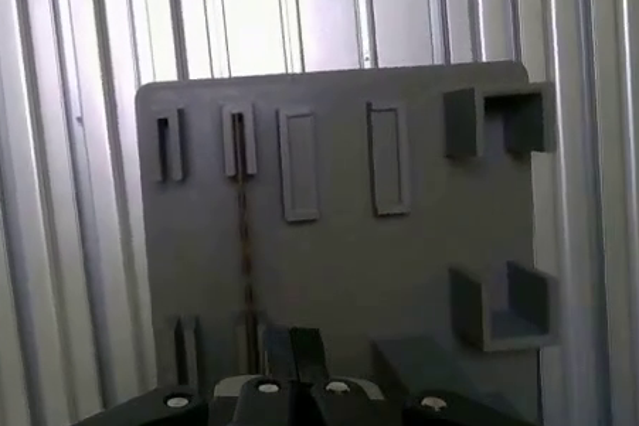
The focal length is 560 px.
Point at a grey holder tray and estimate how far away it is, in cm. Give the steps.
Location: (388, 190)
Edges: (145, 246), (532, 240)
Size in the image = √((532 - 145)² + (246 - 240)²) = 387 px
True size ≈ 20.6 cm
Depth = focal length × true size / size in the image = 560 × 20.6 / 387 = 29.8 cm
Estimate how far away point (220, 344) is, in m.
0.296
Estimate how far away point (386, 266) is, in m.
0.296
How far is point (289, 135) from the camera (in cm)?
28.3
